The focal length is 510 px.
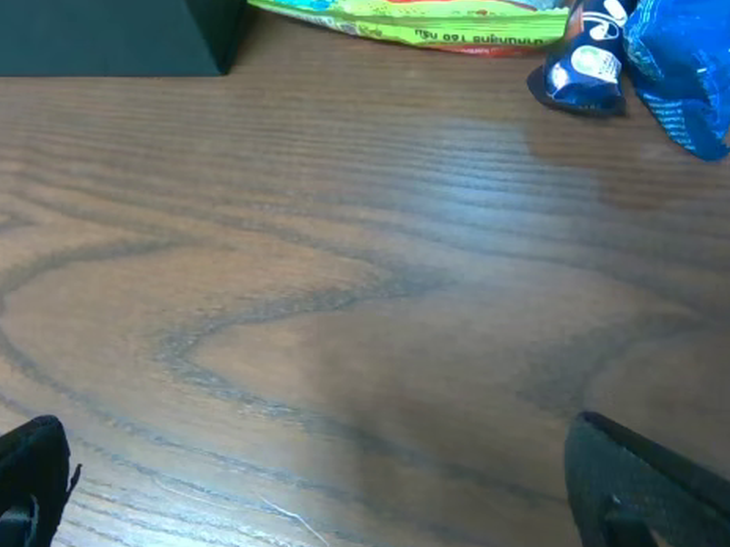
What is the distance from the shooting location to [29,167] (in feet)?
0.778

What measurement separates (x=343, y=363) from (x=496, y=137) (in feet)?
0.368

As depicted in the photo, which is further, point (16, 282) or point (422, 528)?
point (16, 282)

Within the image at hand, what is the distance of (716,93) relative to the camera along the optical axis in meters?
0.191

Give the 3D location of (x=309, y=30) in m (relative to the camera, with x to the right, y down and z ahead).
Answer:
(-0.028, -0.122, 0.254)

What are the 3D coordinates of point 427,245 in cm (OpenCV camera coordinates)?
(2.3, -1.0, 19.9)

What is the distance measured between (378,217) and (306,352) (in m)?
0.061

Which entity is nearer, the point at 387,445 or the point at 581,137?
the point at 387,445

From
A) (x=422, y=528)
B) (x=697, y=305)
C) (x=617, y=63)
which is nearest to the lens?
(x=422, y=528)

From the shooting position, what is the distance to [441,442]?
17.0cm

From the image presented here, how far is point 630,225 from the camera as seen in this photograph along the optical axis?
19.4 cm

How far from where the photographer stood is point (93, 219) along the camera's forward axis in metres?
0.220

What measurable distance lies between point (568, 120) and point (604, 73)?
0.071 ft

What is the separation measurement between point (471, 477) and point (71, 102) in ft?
0.846

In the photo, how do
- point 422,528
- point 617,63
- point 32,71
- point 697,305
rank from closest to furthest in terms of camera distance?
1. point 422,528
2. point 697,305
3. point 617,63
4. point 32,71

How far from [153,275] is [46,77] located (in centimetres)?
15.1

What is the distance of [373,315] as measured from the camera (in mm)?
190

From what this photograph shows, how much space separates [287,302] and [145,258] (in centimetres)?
6.7

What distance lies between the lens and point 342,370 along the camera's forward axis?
18.2 cm

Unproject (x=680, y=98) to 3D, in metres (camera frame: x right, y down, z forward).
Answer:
(0.115, -0.064, 0.199)

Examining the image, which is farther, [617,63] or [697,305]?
[617,63]

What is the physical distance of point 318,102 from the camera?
234 millimetres

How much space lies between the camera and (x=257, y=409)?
0.179 metres
